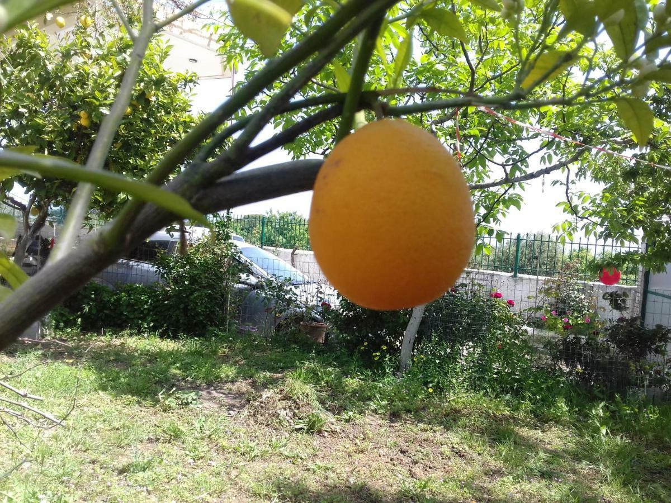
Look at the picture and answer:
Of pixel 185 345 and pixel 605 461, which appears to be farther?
pixel 185 345

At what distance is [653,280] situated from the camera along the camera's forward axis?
616 centimetres

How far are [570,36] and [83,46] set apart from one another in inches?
178

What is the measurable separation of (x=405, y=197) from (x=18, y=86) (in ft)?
17.8

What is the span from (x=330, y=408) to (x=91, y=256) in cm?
449

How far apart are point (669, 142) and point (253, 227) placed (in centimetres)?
708

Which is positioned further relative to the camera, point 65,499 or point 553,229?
point 553,229

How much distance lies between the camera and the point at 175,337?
6.87 metres

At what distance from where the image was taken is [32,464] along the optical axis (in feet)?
10.7

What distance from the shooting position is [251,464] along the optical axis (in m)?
3.64

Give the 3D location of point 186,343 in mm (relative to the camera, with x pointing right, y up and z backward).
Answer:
(-1933, -1201, -6414)

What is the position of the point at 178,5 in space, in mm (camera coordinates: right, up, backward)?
(-2677, 4204, -8438)

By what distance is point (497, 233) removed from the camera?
5250 mm

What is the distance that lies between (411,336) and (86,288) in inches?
186

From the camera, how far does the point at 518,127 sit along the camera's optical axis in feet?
17.2

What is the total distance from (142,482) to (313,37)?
3504mm

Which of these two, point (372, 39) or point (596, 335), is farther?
point (596, 335)

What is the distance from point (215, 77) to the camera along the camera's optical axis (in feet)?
26.7

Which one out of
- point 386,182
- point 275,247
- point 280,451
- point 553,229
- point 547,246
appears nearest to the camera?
point 386,182

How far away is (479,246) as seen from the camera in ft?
17.2

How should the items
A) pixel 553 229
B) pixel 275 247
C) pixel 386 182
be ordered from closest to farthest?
pixel 386 182 → pixel 553 229 → pixel 275 247

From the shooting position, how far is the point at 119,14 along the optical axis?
2.02 feet

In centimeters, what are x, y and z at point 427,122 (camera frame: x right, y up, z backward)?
(94, 132, -504)
